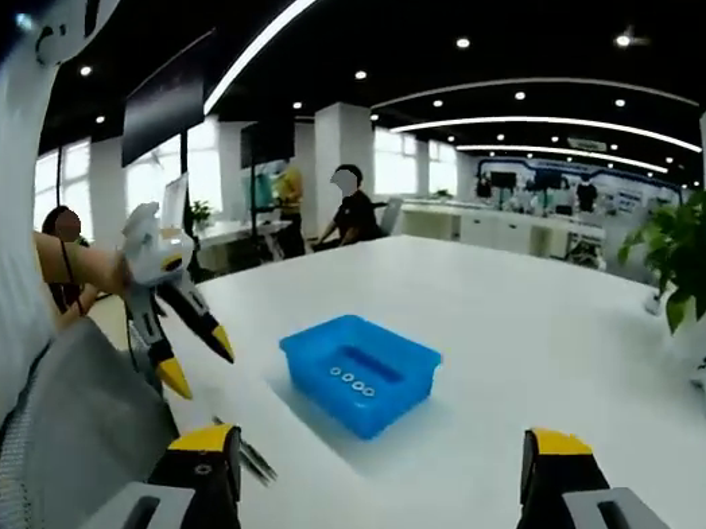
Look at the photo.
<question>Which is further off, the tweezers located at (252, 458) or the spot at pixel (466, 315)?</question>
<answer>The spot at pixel (466, 315)</answer>
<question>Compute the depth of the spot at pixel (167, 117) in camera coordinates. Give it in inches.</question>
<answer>28.1 inches</answer>
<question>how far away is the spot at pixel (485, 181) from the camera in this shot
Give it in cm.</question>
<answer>488.8 centimeters</answer>
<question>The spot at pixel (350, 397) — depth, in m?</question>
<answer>0.240 meters</answer>
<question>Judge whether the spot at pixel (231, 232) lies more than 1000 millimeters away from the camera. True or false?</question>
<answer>True</answer>
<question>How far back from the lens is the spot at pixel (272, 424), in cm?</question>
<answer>26.6 centimeters</answer>
